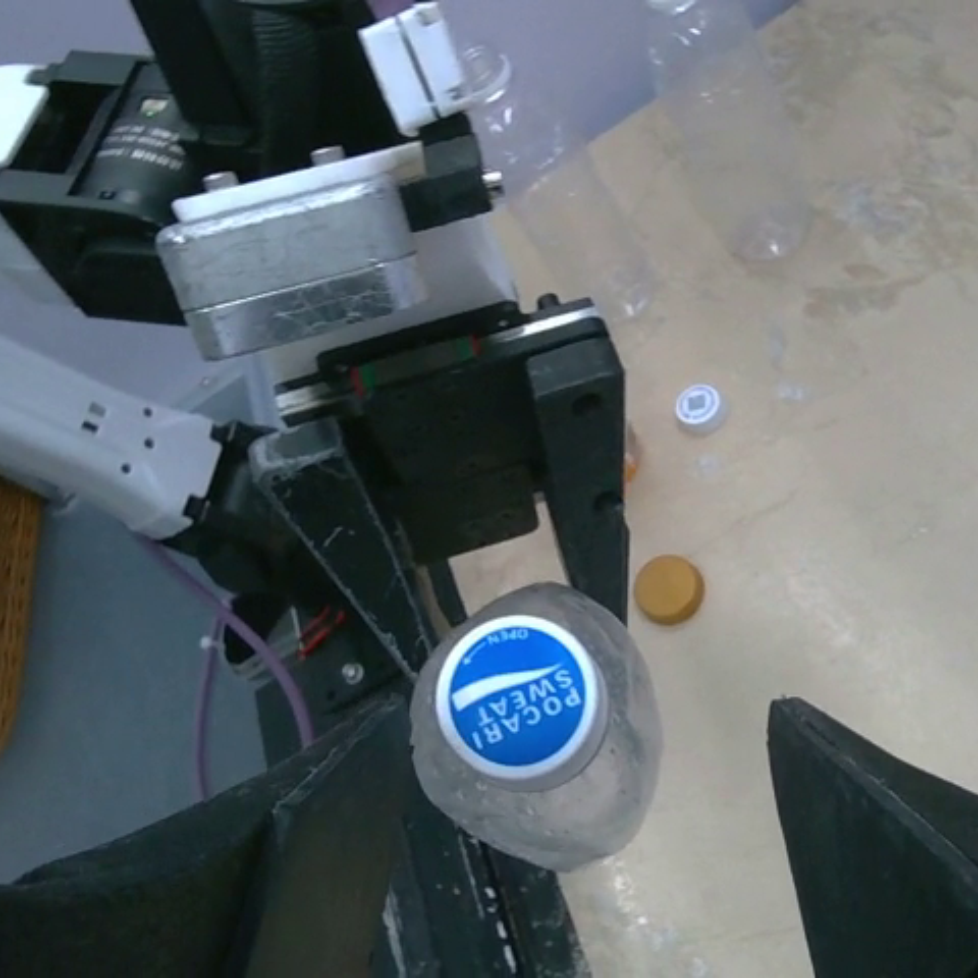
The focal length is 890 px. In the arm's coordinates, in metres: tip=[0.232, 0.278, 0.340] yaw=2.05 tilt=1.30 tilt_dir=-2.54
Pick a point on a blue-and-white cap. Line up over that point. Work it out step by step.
Blue-and-white cap: pixel (522, 697)
Spot straight below the gripper: (605, 729)
Gap right in the image: about -0.014 m
Gap up in the image: about 0.006 m
Image right, in the arm's axes = (cos(yaw), sin(yaw)) = (cos(2.05), sin(2.05)) = (-0.461, 0.887)
Image up, in the arm's axes = (-sin(yaw), cos(yaw)) = (-0.887, -0.461)
Move = gap right * image right + gap up * image up = -0.014 * (-0.461, 0.887) + 0.006 * (-0.887, -0.461) = (0.001, -0.015) m
Target = tip + move = (0.232, 0.278) + (0.001, -0.015) = (0.233, 0.263) m
Length of the move = sqrt(0.001^2 + (-0.015)^2) = 0.015 m
Already lined up (within 0.02 m)? 0.015 < 0.02, so yes
